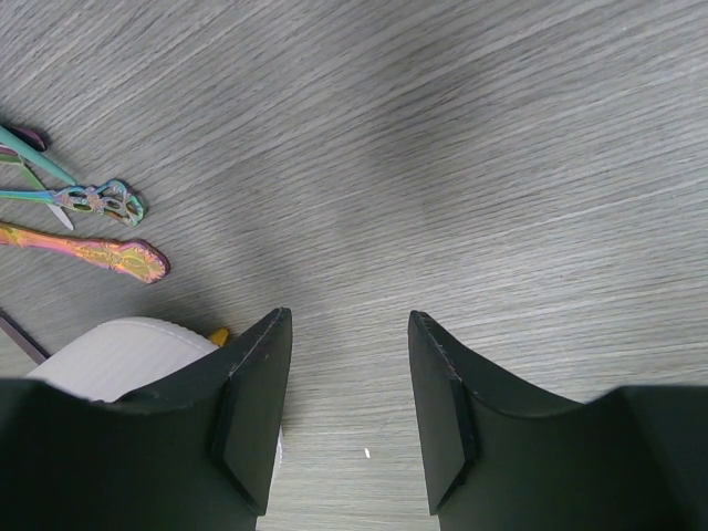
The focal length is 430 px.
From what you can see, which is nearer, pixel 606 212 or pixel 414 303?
pixel 606 212

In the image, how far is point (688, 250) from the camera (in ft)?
0.501

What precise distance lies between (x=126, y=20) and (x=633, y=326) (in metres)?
0.241

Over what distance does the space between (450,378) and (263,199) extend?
0.139 metres

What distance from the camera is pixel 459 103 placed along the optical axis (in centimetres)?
15.2

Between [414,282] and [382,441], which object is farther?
[382,441]

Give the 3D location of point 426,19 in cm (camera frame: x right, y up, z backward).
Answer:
(2.3, 8.1, -14.2)

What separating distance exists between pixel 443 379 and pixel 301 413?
0.200 meters

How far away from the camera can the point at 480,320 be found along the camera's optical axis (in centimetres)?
19.5

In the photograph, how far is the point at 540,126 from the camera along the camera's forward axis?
0.485 ft

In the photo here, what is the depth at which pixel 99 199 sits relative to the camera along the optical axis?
0.227 metres

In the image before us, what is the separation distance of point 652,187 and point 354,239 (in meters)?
0.113

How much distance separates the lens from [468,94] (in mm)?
150

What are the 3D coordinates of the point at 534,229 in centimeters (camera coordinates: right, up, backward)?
(6.9, 1.4, -16.6)

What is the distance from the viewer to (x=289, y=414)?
27.4cm

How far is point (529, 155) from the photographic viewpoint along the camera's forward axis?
0.154 m

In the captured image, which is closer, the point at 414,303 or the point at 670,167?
the point at 670,167
